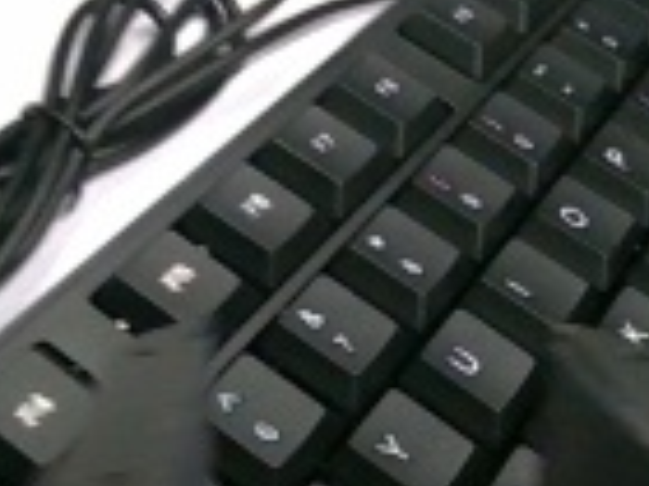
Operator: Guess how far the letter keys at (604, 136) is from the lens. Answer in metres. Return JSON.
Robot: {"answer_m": 0.187}
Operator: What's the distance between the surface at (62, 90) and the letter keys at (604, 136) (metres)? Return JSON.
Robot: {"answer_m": 0.098}
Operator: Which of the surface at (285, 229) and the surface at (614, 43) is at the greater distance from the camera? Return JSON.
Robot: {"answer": "surface at (614, 43)"}
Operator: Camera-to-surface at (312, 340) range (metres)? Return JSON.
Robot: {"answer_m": 0.145}
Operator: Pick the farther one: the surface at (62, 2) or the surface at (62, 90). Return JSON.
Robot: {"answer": "surface at (62, 2)"}
